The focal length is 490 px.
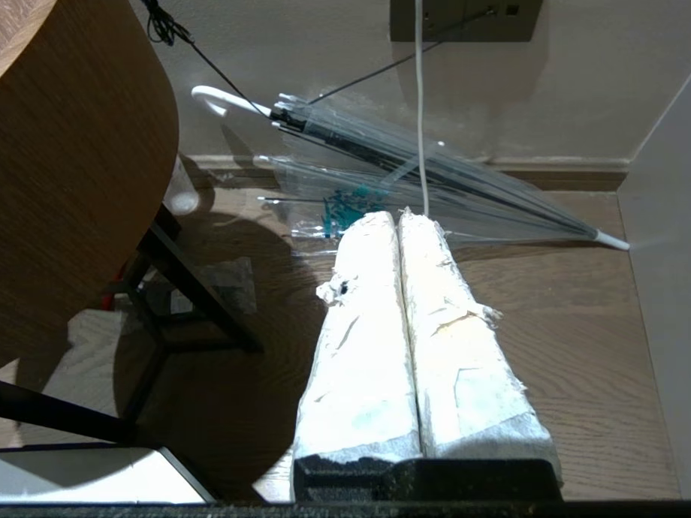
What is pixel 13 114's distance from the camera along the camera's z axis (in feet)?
0.790

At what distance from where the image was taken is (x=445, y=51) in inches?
24.63

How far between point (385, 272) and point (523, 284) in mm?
758

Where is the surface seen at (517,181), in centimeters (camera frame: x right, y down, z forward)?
(27.6, -12.4, 76.8)

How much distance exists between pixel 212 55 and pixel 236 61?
0.109 feet

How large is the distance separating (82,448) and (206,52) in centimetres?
50.0

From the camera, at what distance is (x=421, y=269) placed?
9.2 centimetres

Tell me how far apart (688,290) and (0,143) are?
0.743m

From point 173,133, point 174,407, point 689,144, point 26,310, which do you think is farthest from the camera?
point 174,407

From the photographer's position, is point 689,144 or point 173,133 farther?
point 689,144

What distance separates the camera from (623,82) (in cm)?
64.7

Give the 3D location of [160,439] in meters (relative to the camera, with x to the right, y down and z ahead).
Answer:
(-0.283, 0.277, 0.744)

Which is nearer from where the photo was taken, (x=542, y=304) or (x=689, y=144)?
(x=689, y=144)

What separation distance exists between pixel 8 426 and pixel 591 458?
2.911 feet

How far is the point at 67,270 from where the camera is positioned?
0.316 metres

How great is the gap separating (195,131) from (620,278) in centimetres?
74.2

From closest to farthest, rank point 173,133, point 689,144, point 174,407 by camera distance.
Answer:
point 173,133 < point 689,144 < point 174,407

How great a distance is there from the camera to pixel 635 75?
634 mm

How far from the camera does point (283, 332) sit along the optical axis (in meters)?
0.795

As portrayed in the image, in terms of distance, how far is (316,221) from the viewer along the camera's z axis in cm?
77.4

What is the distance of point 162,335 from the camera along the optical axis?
776 millimetres

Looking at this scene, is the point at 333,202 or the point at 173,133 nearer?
the point at 173,133

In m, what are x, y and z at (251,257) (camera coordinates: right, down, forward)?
(-0.165, -0.002, 0.856)
